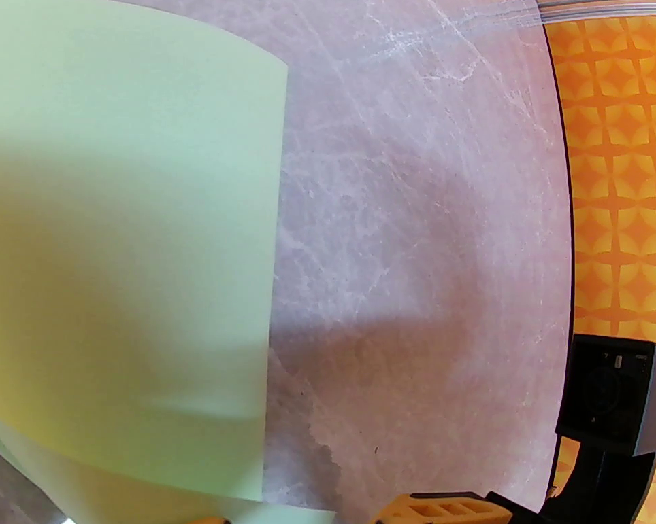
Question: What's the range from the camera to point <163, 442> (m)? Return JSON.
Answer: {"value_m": 0.107}

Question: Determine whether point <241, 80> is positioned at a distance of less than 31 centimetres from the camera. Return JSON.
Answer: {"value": true}

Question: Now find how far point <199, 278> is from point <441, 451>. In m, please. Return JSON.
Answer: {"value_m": 0.175}

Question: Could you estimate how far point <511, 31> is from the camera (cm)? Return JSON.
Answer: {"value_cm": 36.9}

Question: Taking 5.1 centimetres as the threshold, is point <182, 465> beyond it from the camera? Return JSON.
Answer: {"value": true}

